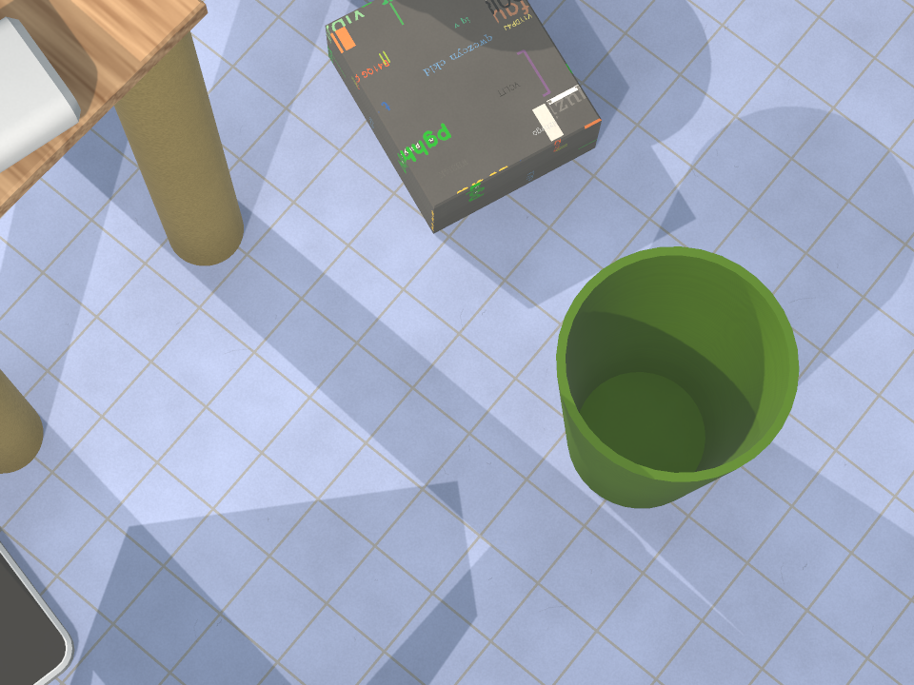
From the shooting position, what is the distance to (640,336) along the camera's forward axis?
2.293 ft

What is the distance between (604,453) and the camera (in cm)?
61.5

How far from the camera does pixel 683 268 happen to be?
64.1cm

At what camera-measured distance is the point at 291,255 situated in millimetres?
748

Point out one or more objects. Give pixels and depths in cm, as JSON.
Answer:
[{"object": "box", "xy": [462, 98], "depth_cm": 73.2}]

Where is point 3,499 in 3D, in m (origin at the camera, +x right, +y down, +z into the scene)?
(-0.167, 0.058, 0.721)

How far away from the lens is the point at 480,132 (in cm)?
72.9

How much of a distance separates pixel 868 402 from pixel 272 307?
0.748 ft

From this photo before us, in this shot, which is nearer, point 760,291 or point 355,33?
point 760,291

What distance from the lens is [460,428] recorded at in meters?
0.73

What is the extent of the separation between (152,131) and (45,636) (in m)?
0.20

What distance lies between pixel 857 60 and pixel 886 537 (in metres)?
0.19

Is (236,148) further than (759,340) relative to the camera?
Yes

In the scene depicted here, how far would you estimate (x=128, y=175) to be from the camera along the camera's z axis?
2.476 feet

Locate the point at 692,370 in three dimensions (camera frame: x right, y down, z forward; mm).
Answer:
(86, 10, 714)

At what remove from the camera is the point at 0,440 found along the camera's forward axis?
0.68 m

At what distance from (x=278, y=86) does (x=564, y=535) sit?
208 millimetres

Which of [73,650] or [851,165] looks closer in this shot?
[73,650]
